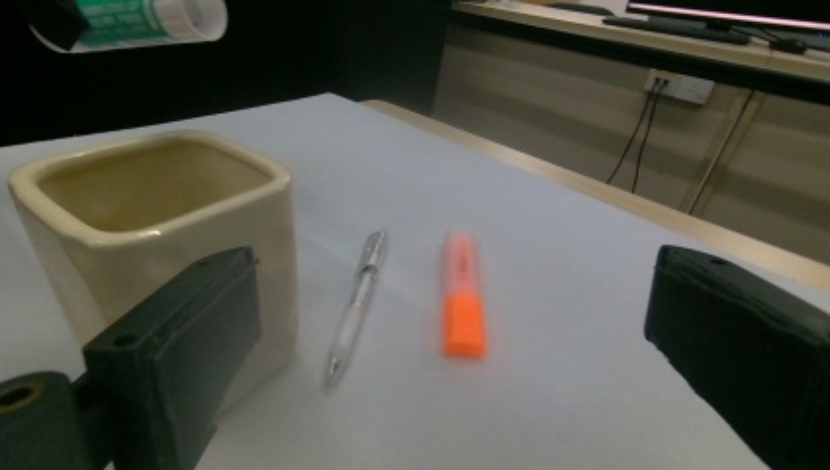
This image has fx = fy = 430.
Q: If the beige cup were knocked straight sideways toward the closer of the photo's left and right edges, which edge would it head for, left or right?
A: Left.
Q: If this photo were placed immediately to the right of another photo, would the beige cup be closer to the join than to this photo's outer edge?
A: Yes.
